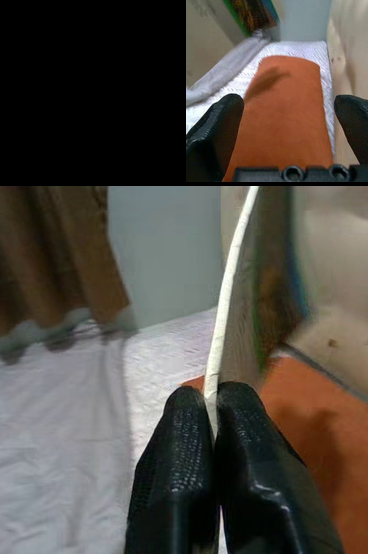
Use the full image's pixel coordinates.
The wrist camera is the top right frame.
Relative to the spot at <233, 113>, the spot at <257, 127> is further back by 200mm.
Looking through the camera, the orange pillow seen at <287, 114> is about 308mm away.
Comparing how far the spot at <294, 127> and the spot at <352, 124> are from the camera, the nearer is the spot at <352, 124>.
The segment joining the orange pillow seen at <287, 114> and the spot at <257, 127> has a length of 64mm.
